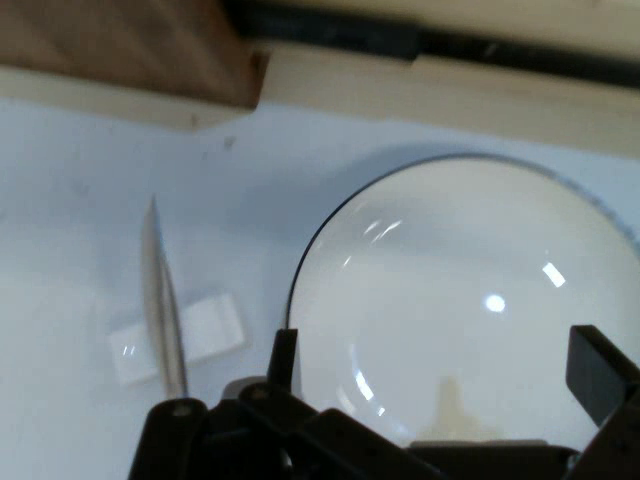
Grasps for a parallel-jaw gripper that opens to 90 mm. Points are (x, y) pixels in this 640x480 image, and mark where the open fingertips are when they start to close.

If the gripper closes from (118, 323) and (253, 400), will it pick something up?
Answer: No

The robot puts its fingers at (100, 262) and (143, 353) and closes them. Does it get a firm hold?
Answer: No

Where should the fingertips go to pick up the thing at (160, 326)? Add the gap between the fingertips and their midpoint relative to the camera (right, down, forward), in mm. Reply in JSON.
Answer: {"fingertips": [[107, 373], [253, 318]], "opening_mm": 87, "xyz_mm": [-78, 60, 339]}

